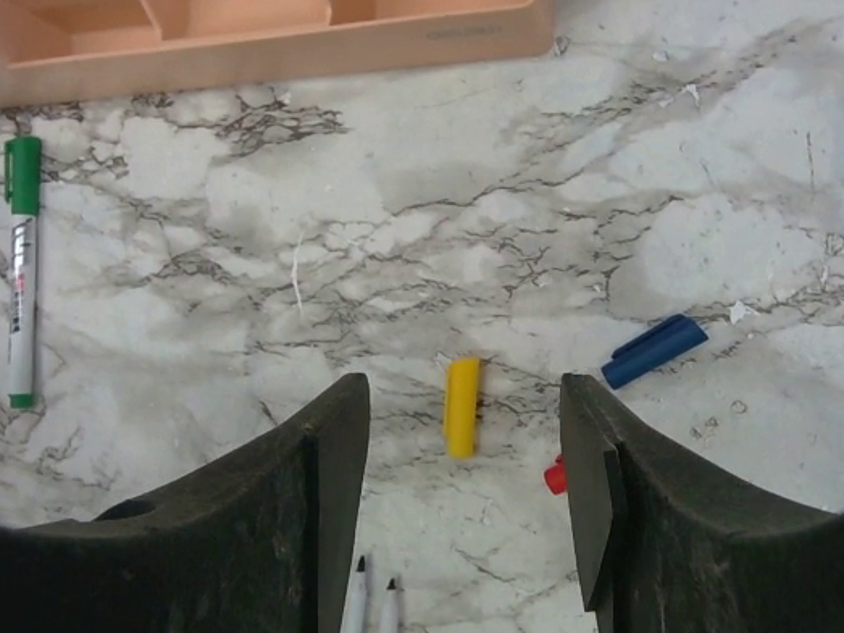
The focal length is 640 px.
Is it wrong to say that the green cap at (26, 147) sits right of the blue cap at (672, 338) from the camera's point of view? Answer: yes
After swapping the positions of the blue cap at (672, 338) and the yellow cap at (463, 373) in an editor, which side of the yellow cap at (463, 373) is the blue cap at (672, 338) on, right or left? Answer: left
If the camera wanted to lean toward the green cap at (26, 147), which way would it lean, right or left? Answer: left
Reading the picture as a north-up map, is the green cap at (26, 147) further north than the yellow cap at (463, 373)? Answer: yes
